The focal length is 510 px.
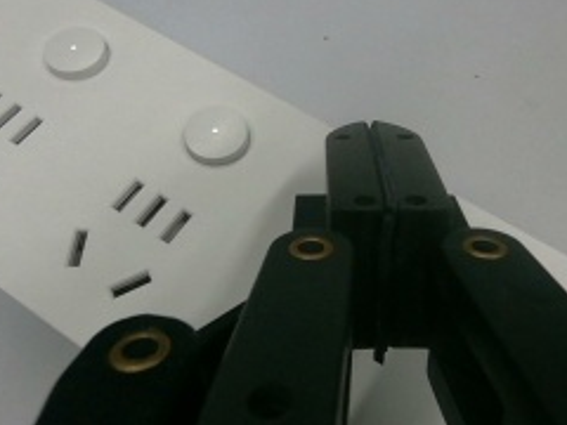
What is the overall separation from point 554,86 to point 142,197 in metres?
0.133

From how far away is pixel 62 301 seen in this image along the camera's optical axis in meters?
0.101

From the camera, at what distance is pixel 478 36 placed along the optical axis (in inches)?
6.61

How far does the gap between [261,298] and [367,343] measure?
2.8 cm

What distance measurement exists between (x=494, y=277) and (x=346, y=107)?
0.324ft

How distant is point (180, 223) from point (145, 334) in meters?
0.044

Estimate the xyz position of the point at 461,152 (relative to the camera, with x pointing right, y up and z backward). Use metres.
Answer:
(0.053, 0.018, -0.148)

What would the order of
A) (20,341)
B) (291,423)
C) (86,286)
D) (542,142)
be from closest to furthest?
(291,423) < (86,286) < (20,341) < (542,142)

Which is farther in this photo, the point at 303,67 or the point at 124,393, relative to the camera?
the point at 303,67

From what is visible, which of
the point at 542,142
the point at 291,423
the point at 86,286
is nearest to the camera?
the point at 291,423

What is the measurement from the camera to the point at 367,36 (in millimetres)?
169

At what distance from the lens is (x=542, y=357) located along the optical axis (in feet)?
0.177

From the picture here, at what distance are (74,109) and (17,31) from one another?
2.9cm

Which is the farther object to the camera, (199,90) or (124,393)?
(199,90)

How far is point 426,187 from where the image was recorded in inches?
3.35

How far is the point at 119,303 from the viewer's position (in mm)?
100

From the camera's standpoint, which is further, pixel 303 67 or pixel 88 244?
pixel 303 67

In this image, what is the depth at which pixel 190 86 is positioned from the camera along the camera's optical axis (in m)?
0.123

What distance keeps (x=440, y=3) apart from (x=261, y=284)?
0.485ft

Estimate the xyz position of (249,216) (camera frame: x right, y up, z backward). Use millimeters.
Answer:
(-7, -1, -107)

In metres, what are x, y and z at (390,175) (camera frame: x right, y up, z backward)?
(0.019, 0.007, -0.089)

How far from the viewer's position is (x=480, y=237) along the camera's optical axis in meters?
0.076

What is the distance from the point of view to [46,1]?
0.134 meters
